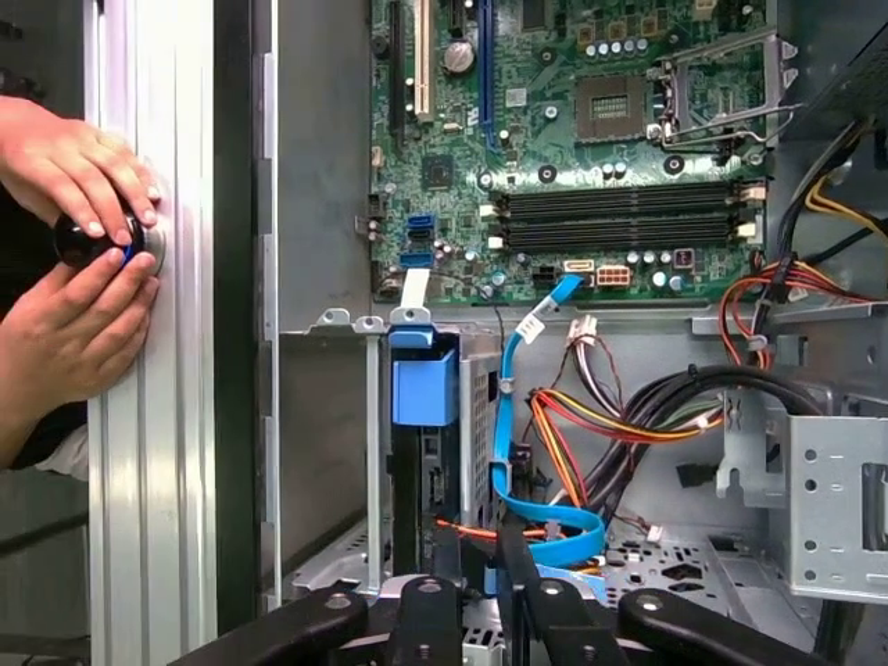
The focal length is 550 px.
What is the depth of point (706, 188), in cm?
31.5
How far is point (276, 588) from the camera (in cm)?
22.8
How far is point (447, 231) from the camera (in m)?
0.363
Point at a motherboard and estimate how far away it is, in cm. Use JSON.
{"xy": [557, 138], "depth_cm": 34.4}
